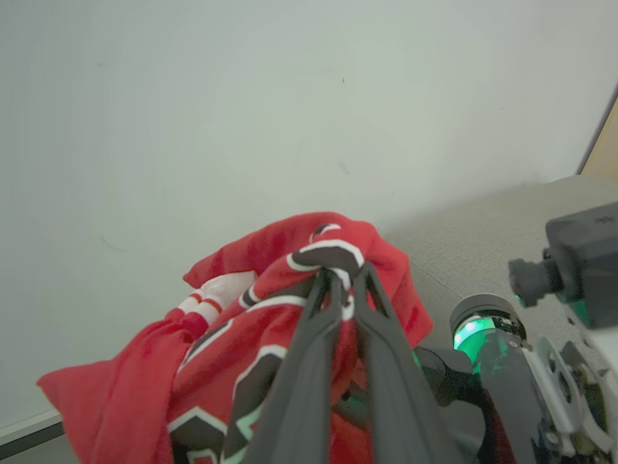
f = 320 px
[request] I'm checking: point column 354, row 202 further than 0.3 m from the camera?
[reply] yes
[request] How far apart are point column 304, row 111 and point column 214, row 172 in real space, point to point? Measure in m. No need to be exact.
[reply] 0.18
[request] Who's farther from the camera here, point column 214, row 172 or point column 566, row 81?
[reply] point column 566, row 81
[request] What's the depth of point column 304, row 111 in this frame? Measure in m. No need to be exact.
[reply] 0.55
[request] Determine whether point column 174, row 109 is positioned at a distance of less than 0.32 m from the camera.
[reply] no
